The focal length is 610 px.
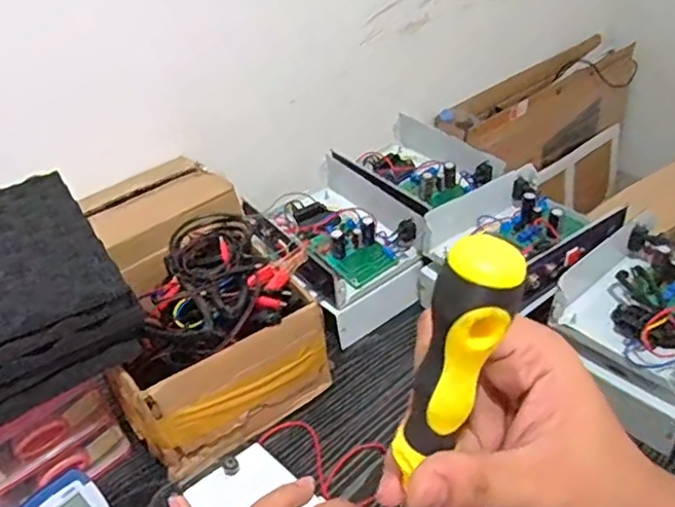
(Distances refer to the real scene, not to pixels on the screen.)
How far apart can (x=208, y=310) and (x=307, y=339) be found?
0.363ft

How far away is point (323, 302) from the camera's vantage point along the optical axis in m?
0.73

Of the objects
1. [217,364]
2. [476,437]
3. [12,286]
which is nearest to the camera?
[476,437]

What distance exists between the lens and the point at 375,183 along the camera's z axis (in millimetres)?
811

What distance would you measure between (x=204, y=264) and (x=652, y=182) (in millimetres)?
716

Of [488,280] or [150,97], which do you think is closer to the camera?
[488,280]

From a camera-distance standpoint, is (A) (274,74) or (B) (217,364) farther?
(A) (274,74)

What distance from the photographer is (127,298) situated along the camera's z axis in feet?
1.80

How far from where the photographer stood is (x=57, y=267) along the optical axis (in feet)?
1.79

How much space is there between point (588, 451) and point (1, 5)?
135.6 centimetres

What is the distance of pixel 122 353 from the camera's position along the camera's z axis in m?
0.57

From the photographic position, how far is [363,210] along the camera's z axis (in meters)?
0.82

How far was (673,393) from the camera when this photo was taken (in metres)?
0.55

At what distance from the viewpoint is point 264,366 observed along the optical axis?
614 millimetres

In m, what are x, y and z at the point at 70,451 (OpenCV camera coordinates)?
(-0.270, 0.202, 0.620)

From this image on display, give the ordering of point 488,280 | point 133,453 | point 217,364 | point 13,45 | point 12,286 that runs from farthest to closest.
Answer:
point 13,45, point 133,453, point 217,364, point 12,286, point 488,280

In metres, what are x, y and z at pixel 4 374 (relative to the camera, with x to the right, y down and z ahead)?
(-0.271, 0.099, 0.501)

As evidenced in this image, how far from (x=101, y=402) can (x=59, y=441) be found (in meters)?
0.05

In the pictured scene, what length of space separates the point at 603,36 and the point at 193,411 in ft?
5.92

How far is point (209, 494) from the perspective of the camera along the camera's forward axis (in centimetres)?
38.2

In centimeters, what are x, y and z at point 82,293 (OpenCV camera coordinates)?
(-21.9, 3.5, 52.9)

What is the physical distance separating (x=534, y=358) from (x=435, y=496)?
2.83 inches

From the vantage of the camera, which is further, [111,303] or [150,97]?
[150,97]
